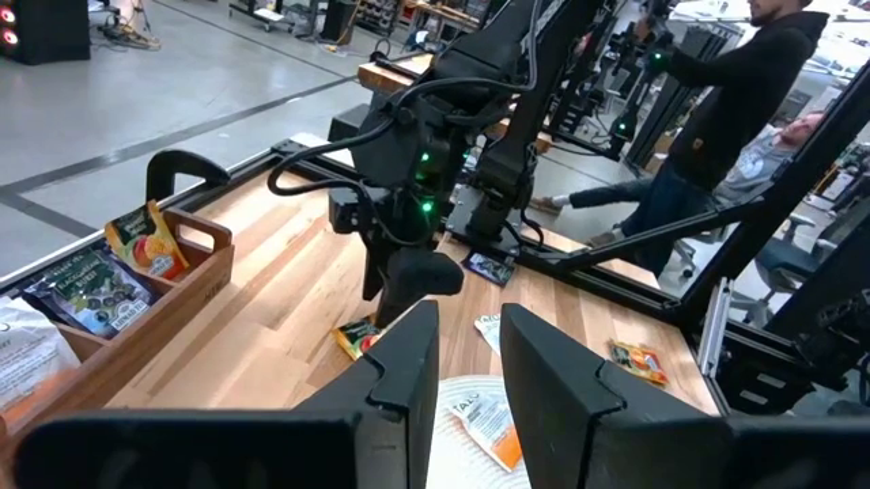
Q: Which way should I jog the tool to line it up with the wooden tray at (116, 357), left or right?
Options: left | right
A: left
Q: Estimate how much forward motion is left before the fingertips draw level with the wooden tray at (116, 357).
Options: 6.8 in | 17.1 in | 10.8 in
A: 6.8 in
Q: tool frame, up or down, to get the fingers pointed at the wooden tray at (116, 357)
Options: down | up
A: down
